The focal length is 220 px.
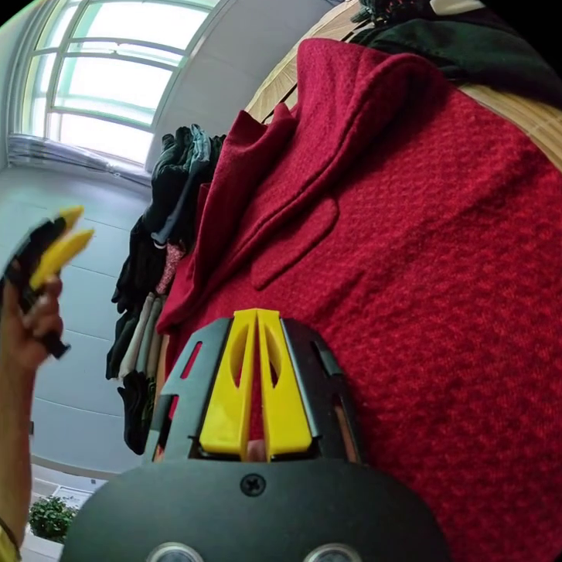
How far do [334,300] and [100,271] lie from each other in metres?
2.41

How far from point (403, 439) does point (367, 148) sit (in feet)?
0.64

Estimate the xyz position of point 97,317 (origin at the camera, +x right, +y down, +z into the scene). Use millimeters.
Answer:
(-1681, 257, 1504)

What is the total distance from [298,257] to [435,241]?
107 millimetres

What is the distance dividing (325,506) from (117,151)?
3.28 metres

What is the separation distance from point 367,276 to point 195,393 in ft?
0.35

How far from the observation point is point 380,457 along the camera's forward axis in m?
0.07

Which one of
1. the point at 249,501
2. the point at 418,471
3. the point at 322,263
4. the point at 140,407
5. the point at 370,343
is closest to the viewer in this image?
the point at 249,501

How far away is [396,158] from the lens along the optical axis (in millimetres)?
129

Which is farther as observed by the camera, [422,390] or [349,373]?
[349,373]

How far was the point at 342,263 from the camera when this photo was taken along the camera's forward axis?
0.14m

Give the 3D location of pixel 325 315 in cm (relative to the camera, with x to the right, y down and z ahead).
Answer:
(2.9, 2.2, 13.7)

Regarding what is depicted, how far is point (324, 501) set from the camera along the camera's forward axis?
3.3 cm

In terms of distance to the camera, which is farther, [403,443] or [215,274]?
[215,274]

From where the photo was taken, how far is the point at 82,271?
5.159 ft

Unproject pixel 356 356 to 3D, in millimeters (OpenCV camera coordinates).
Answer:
(42, 39, 108)

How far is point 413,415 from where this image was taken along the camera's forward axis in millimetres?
72

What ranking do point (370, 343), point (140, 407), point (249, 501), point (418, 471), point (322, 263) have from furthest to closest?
1. point (140, 407)
2. point (322, 263)
3. point (370, 343)
4. point (418, 471)
5. point (249, 501)

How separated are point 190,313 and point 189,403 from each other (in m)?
0.37

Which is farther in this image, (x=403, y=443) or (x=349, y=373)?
(x=349, y=373)

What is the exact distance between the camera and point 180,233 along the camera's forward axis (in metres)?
0.77

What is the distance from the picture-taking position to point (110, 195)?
2111 mm

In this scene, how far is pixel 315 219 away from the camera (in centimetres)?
17.9
